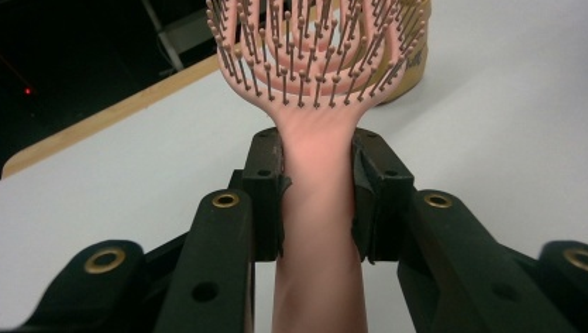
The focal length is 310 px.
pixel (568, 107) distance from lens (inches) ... 9.4
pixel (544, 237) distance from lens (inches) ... 6.9
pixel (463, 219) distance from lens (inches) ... 2.7
